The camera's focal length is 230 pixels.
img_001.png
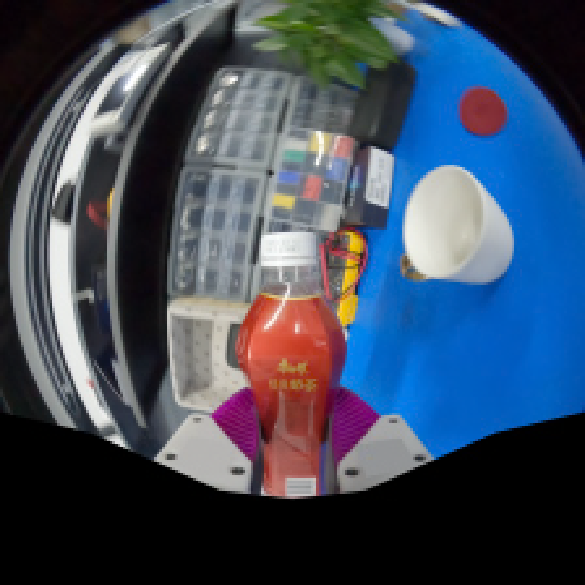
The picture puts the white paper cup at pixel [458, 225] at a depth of 6.0 inches.
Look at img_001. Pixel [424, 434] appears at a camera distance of 7.7 inches.
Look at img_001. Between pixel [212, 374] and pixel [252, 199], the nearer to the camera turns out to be pixel [252, 199].
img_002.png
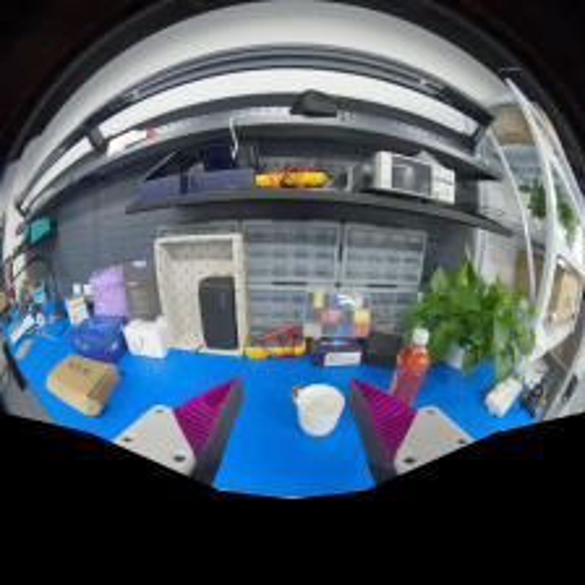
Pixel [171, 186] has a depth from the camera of 19.8 inches.
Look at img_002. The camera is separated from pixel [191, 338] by 28.1 inches.
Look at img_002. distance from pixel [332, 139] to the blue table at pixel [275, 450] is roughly 35.5 inches
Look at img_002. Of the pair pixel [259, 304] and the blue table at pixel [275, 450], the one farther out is pixel [259, 304].
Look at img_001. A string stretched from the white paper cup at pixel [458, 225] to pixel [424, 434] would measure 9.2 inches.
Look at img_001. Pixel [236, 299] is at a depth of 19.1 inches.
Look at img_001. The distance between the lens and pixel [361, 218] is 13.4 inches.
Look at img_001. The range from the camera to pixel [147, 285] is 17.7 inches.
